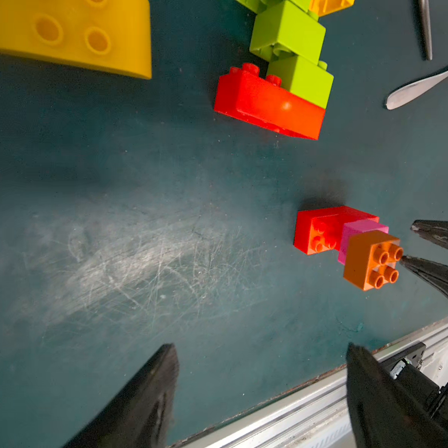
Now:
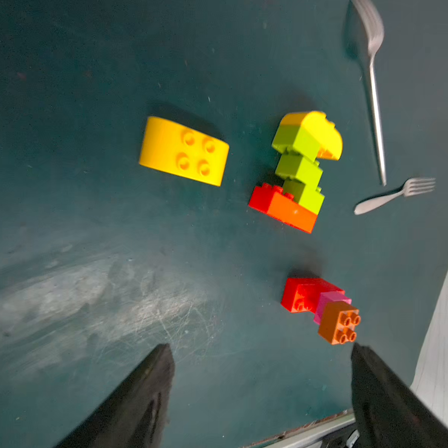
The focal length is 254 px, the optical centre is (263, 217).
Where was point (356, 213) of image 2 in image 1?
[389, 106]
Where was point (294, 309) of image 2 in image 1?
[311, 249]
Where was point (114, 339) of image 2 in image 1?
[55, 322]
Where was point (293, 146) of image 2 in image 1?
out of view
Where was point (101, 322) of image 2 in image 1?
[24, 305]
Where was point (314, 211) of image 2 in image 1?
[320, 103]
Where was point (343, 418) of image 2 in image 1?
[385, 352]
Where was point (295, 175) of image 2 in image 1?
[277, 39]
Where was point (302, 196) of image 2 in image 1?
[295, 78]
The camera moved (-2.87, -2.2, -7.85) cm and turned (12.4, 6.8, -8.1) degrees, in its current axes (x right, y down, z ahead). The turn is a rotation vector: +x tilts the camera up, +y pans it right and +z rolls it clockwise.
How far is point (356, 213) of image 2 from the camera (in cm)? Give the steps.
Match in image 1: (389, 106)
Lens distortion: small, but non-square pixels can throw off triangulation
Depth by eye ≈ 35.6 cm
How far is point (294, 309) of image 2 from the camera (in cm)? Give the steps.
Match in image 1: (311, 249)
Lens distortion: small, but non-square pixels can throw off triangulation
Depth by eye ≈ 28.9 cm
